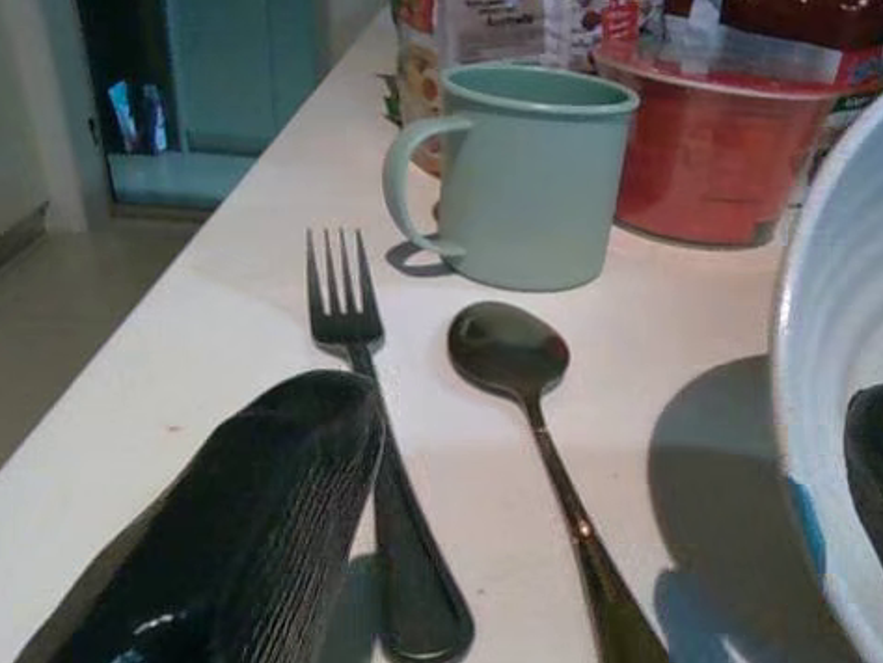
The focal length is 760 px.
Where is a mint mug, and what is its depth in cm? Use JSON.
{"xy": [535, 138], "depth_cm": 29.2}
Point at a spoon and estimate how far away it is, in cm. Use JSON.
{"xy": [505, 352], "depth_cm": 27.3}
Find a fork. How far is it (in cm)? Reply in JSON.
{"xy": [427, 615], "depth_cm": 17.3}
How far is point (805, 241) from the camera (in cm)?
14.1
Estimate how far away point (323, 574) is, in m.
0.082
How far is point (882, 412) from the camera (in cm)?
9.4
